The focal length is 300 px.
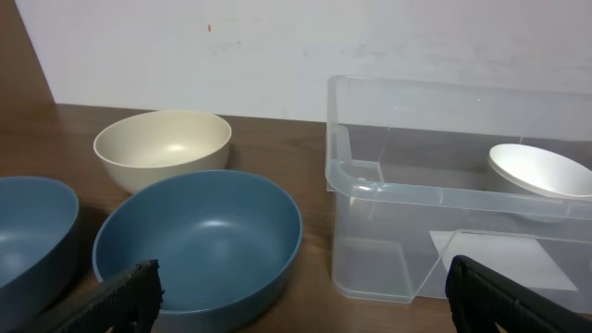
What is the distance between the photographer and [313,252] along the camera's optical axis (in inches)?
12.44

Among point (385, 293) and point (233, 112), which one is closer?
point (385, 293)

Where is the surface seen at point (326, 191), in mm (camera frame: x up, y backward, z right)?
(-33, -407, 38)

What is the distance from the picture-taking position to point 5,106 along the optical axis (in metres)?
0.529

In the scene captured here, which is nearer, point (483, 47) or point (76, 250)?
point (76, 250)

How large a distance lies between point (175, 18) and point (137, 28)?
0.245 feet

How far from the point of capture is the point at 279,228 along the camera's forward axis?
12.01 inches

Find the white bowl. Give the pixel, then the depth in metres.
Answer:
(546,171), 0.371 metres

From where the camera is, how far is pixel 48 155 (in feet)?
1.455

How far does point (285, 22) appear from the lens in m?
0.505

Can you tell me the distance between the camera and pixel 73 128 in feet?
1.728

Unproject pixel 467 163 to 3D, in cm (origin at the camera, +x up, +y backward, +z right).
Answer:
(0.6, -44.0, 25.0)

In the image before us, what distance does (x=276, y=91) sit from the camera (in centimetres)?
56.9

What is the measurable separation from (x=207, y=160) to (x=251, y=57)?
0.864 feet

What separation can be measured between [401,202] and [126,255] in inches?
9.49

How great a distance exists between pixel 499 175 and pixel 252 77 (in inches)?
16.64

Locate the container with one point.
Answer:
(370, 180)

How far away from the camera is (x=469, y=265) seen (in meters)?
0.081

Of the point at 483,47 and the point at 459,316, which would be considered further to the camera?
the point at 483,47
